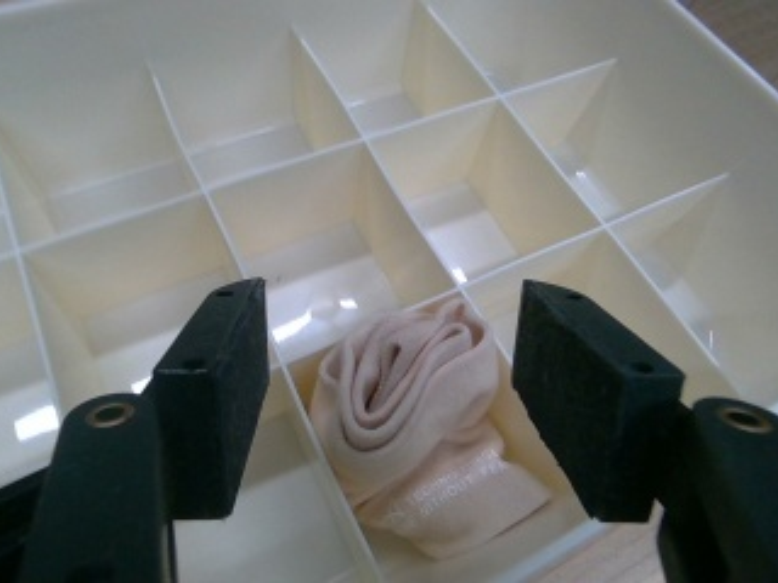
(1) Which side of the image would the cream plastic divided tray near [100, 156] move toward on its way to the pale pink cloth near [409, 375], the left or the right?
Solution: right
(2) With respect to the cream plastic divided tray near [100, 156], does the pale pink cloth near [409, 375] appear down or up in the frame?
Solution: down
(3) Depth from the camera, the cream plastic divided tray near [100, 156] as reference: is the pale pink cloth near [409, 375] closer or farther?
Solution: closer
